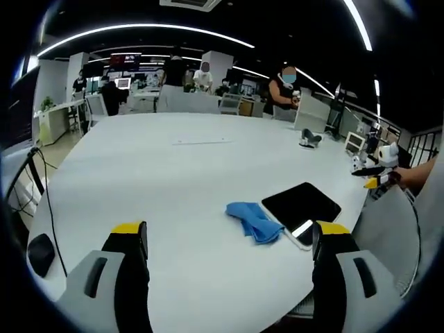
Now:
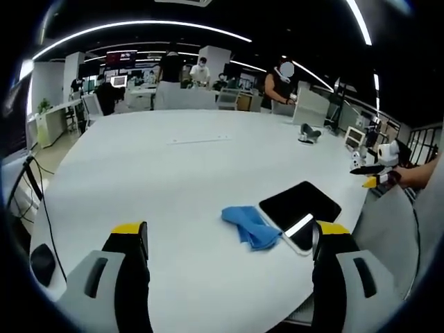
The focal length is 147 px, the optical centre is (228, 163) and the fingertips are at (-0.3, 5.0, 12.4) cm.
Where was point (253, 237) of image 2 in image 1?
[257, 231]
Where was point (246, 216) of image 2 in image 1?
[250, 211]
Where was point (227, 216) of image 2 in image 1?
[232, 210]
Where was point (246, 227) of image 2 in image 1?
[250, 221]
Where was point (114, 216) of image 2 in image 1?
[115, 212]
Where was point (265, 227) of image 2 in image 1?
[268, 222]
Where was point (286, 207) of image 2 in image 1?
[288, 205]
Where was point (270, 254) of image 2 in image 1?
[273, 247]
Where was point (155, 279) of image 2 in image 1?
[154, 278]
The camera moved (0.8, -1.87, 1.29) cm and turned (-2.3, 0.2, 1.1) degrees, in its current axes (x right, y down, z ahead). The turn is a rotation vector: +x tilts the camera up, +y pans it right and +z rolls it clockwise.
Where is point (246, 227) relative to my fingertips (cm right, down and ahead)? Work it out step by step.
Match in image 1: (250, 221)
Lens distortion: too large to triangulate
Depth ≈ 24.7 cm
Right of the camera ≈ 3.3 cm
Down from the camera ≈ 11.6 cm
Offset = (right, down, depth) - fingertips = (3.3, 11.6, 24.7) - (-0.3, 5.0, 12.4) = (3.6, 6.6, 12.3) cm
Would the fingertips close on that exact spot? no
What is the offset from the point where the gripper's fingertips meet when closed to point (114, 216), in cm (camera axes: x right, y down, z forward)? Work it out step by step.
Match in image 1: (115, 212)
Lens distortion: too large to triangulate
Depth ≈ 22.5 cm
Right of the camera ≈ -24.0 cm
Down from the camera ≈ 11.2 cm
Offset = (right, down, depth) - fingertips = (-24.0, 11.2, 22.5) - (-0.3, 5.0, 12.4) = (-23.7, 6.2, 10.1) cm
Would the fingertips close on that exact spot? no
